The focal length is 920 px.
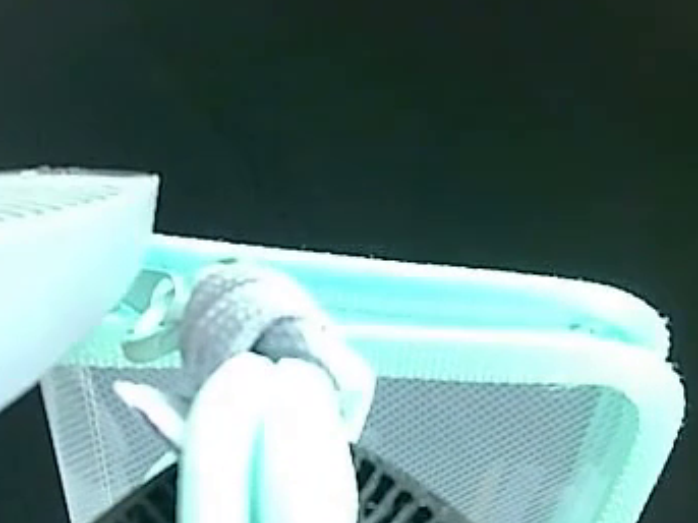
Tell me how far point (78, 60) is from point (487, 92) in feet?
0.764

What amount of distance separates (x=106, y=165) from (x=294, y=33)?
0.462 ft

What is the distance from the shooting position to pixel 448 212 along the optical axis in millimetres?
464

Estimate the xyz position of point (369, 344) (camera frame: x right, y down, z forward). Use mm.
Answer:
(4, 15, 170)

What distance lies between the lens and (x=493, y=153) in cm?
48.9

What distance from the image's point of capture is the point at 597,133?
0.497 metres

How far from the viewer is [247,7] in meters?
0.559

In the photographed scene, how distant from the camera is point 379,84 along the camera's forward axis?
521 mm

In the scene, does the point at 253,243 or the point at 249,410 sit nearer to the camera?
the point at 249,410

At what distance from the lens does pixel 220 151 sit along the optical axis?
19.28 inches

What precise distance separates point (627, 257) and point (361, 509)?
1.187 ft

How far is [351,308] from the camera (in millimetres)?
172

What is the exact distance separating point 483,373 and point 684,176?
0.332 metres

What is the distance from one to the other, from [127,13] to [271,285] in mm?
464

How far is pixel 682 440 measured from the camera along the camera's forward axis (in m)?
0.384

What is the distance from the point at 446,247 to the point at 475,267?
0.059ft

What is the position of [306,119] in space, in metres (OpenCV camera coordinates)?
(-0.023, -0.077, 0.504)

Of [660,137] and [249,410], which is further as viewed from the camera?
[660,137]

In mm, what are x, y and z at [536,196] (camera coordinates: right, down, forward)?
(94, -33, 470)

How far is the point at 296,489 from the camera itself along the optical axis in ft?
0.331
